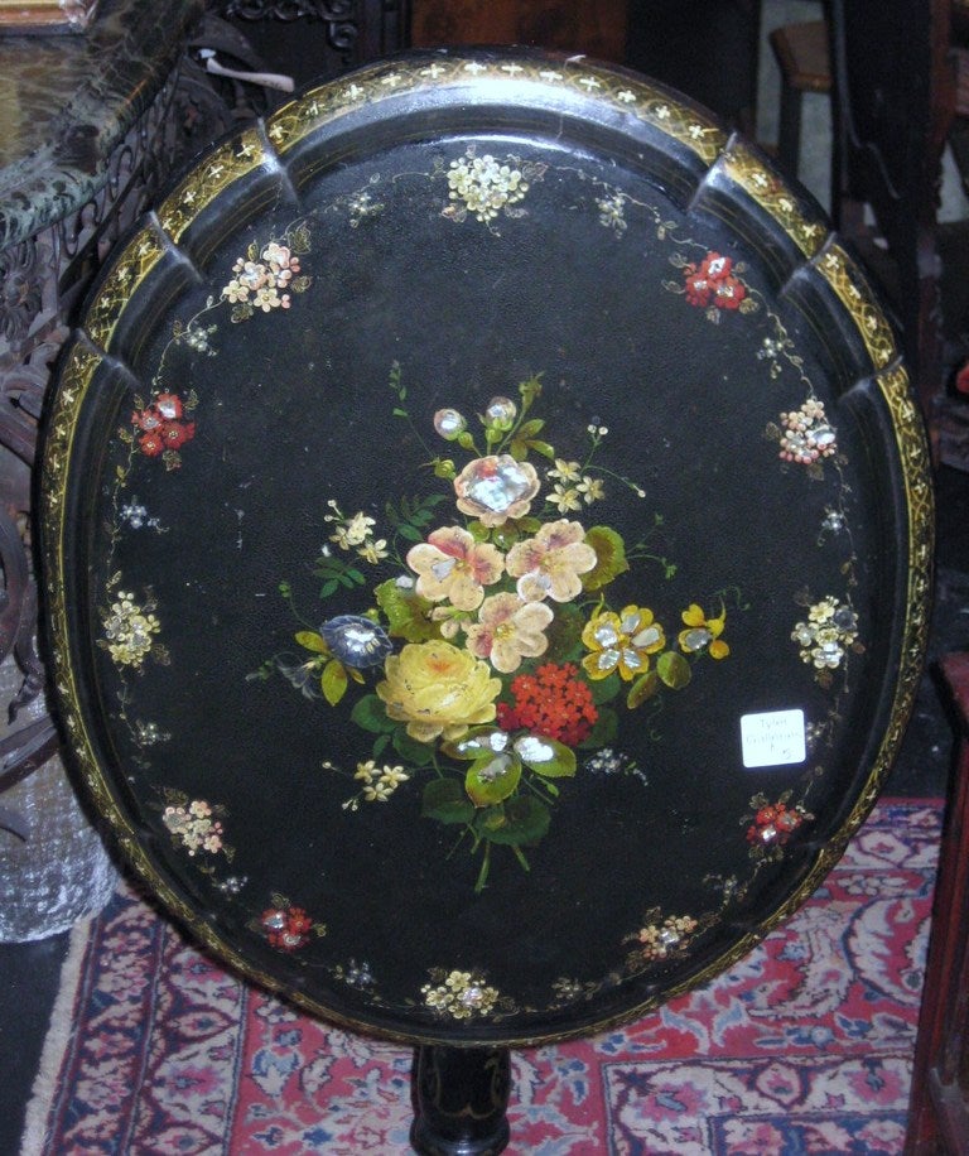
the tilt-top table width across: 0.6 meters
